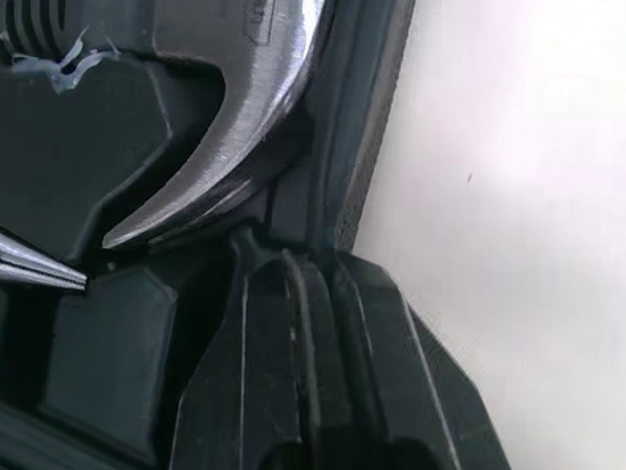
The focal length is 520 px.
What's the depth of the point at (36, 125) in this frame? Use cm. Depth: 10.5 cm.
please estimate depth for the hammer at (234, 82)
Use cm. Maybe 8.5 cm.
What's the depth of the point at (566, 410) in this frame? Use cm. Around 9.6 cm.
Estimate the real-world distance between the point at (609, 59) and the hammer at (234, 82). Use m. About 0.066 m.
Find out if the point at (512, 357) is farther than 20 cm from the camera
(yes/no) no
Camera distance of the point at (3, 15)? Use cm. Estimated at 10.7 cm.
